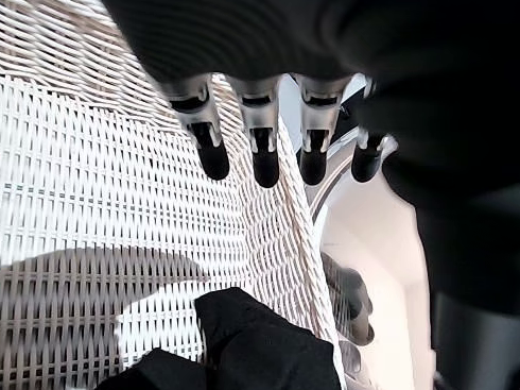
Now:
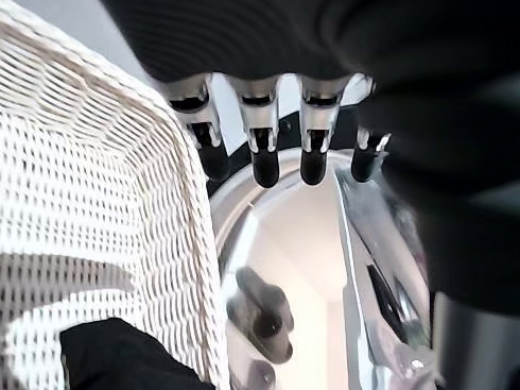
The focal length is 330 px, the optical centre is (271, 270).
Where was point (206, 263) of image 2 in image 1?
[306, 235]
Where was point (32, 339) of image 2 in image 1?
[174, 307]
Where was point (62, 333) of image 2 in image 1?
[196, 300]
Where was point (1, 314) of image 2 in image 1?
[150, 286]
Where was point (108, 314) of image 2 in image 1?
[226, 286]
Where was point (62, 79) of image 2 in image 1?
hidden
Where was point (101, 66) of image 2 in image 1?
hidden
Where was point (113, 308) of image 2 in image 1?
[229, 282]
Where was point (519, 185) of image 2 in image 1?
on the gripper
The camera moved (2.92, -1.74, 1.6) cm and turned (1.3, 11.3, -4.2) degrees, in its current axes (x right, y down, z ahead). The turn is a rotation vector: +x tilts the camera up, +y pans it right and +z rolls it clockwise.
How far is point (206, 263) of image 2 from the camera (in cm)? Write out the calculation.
In image 1: (306, 235)
Lens distortion: small
Corrected for the turn = (306, 235) rotated by (-1.3, -11.3, 4.2) degrees = (243, 243)
Disparity in x = 243 - 206 = 37 px
Pixels from centre = 243 - 271 = -28 px
Depth = (focal length * move right - pixels from centre * move ahead) / disparity = (330 * 2.92 - (-28) * 1.6) / 37 = (963.6 - (-44.8)) / 37 = 1008.4 / 37 = 27.3 cm
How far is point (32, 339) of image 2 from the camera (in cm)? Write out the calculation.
In image 1: (174, 307)
Lens distortion: small
Corrected for the turn = (174, 307) rotated by (-1.3, -11.3, 4.2) degrees = (94, 308)
Disparity in x = 94 - 32 = 62 px
Pixels from centre = 94 - 271 = -177 px
Depth = (focal length * move right - pixels from centre * move ahead) / disparity = (330 * 2.92 - (-177) * 1.6) / 62 = (963.6 - (-283.2)) / 62 = 1246.8 / 62 = 20.1 cm
